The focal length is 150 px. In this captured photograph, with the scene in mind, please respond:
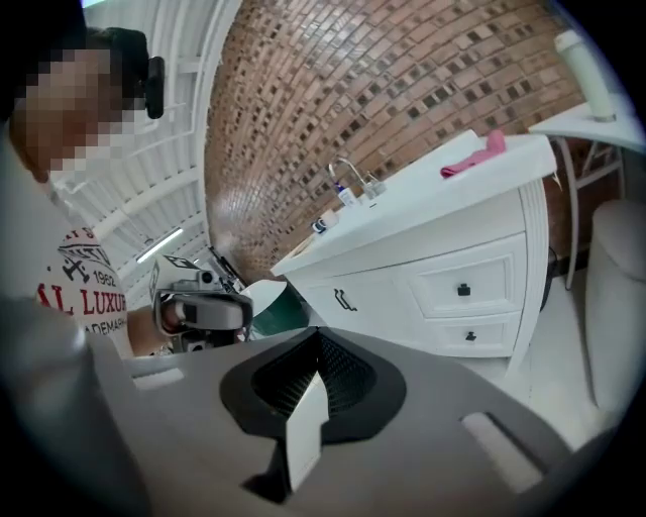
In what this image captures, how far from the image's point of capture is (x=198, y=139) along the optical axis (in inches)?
59.70

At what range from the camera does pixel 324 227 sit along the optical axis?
1.03 m

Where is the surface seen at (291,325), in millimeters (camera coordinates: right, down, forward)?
(-309, 736, 1403)

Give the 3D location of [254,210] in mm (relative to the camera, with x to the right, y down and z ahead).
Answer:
(-825, -501, 1737)

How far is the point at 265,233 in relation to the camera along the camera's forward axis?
1.86 meters

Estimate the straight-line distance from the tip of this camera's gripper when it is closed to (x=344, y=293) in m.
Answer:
0.51

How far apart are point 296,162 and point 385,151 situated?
65.4cm

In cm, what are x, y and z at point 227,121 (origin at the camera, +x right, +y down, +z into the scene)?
(-100.3, -137.6, 115.5)

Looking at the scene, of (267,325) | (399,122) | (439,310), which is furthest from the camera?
(267,325)

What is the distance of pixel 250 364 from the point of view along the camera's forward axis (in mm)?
53

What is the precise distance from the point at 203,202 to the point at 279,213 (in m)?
2.49

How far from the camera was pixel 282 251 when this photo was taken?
6.149ft

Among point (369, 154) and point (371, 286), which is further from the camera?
point (369, 154)

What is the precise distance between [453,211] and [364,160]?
0.75m

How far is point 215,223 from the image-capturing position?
2.87m

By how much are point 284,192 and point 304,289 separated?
0.93 meters

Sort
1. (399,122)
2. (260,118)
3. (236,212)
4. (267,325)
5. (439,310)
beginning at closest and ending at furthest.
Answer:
1. (439,310)
2. (399,122)
3. (260,118)
4. (267,325)
5. (236,212)

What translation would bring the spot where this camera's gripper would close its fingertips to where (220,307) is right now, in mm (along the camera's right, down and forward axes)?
(-84, -3, 10)

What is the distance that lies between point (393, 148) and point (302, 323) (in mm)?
1640

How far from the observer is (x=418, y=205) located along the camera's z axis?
24.6 centimetres

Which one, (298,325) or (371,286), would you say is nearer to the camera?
(371,286)

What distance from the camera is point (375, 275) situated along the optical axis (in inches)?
17.47

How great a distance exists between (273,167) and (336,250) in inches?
45.86

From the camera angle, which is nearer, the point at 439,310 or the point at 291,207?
the point at 439,310

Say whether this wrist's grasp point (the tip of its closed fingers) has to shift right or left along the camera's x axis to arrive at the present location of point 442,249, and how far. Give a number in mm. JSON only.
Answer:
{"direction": "right", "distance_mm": 270}

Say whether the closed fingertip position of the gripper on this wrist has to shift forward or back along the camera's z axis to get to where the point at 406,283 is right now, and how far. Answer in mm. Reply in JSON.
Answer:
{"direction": "forward", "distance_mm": 286}

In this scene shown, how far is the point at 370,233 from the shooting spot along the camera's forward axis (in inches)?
13.46
